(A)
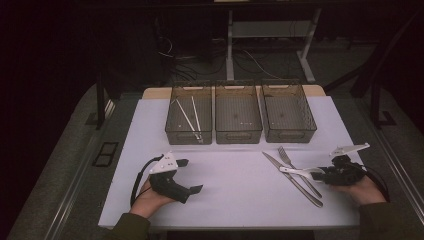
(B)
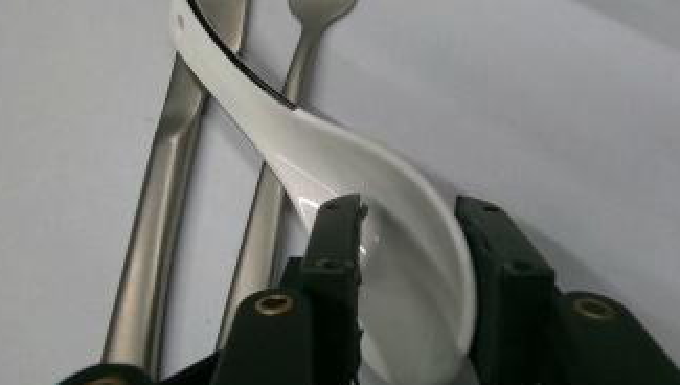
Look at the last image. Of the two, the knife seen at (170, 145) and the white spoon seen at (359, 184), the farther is the knife.
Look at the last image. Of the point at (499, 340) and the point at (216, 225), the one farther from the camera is the point at (216, 225).
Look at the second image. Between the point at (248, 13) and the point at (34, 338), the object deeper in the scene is the point at (248, 13).
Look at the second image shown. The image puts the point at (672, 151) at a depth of 10.8 centimetres.
